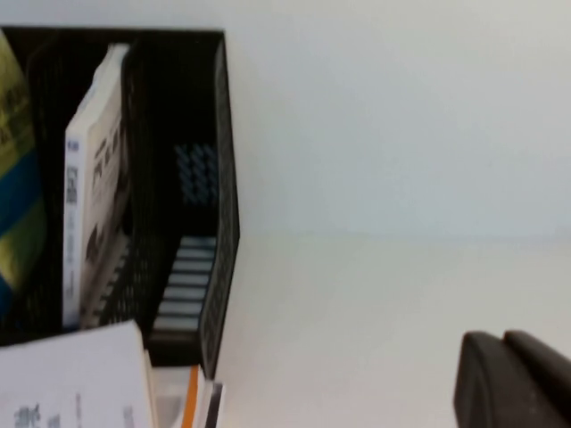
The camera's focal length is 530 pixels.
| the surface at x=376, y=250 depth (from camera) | 66.4 centimetres |
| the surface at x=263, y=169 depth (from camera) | 63.5 centimetres |
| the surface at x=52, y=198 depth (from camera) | 58.9 centimetres |
